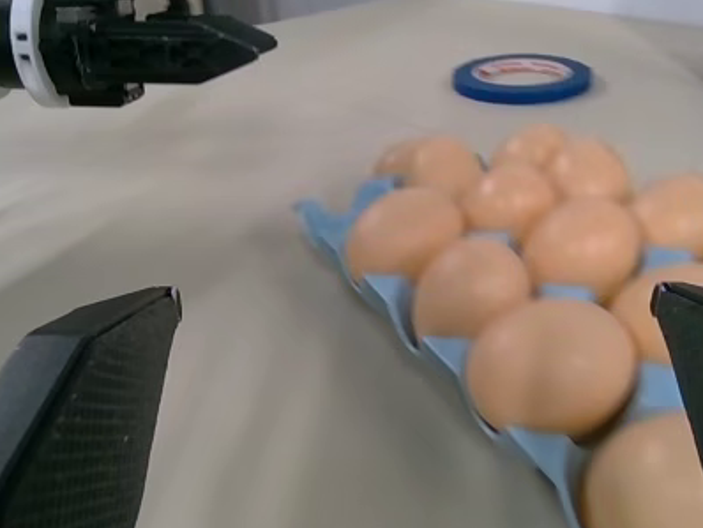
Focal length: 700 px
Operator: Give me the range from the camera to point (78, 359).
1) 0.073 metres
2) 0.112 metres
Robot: 1
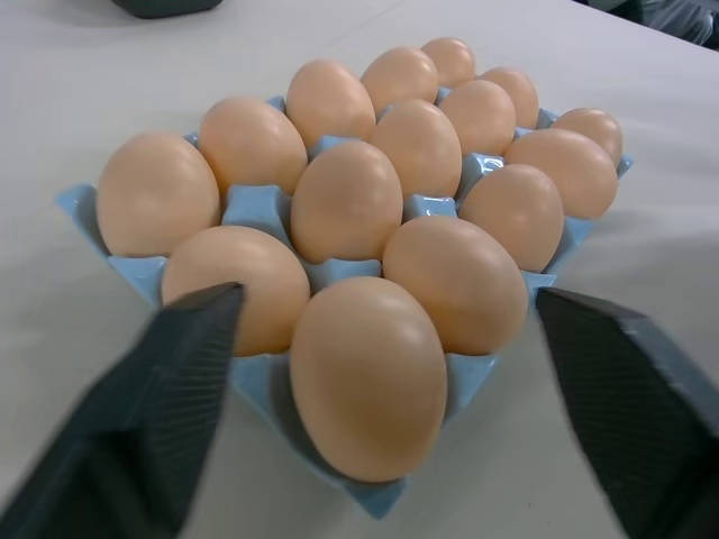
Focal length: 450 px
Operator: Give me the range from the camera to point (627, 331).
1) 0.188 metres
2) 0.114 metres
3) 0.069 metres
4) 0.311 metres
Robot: 3
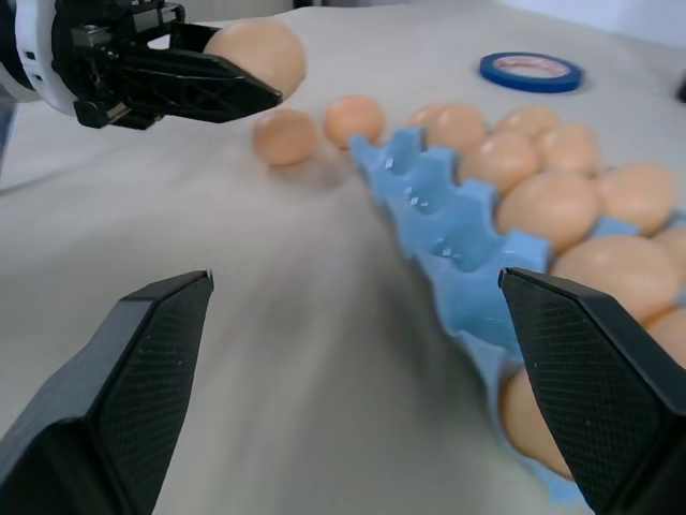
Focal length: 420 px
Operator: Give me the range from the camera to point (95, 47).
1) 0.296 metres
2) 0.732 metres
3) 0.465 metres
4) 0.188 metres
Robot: 4
